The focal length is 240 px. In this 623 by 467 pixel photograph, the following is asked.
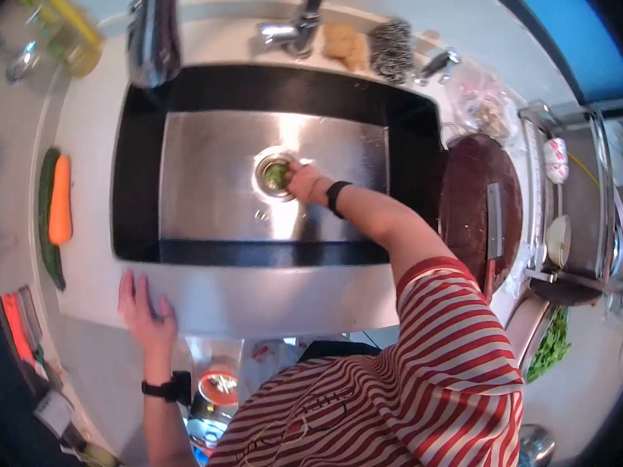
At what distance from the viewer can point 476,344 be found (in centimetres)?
13.6

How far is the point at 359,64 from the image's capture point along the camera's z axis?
13.96 inches

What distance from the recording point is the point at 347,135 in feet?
1.971

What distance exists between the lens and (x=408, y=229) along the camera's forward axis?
0.897ft

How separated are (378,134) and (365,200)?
0.360 metres

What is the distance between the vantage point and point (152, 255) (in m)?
0.486

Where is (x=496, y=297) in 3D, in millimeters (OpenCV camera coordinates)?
(599, 211, 581)

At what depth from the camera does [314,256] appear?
810 mm

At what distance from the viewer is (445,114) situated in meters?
0.420

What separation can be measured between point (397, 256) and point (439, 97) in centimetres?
38.9

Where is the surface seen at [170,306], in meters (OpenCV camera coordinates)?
(-0.223, 0.120, 0.323)

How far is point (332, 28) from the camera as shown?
0.322 meters

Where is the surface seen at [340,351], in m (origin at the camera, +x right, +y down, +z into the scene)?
(0.058, 0.223, 0.414)

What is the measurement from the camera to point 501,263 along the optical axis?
45.7 centimetres
